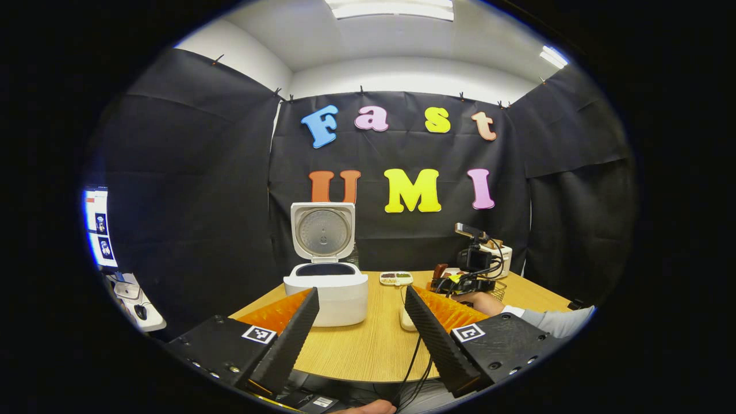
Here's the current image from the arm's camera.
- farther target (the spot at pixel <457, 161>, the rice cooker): the spot at pixel <457, 161>
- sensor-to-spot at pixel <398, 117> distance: 104.1 cm
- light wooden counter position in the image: <374, 339>
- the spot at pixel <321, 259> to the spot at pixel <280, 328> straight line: 58.5 cm
